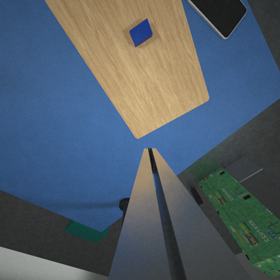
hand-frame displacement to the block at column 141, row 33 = left: 0.01m, up: 0.20m, forward: 0.25m
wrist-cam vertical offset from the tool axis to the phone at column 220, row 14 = up: 0.24m
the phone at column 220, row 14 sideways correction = right: 0.19m
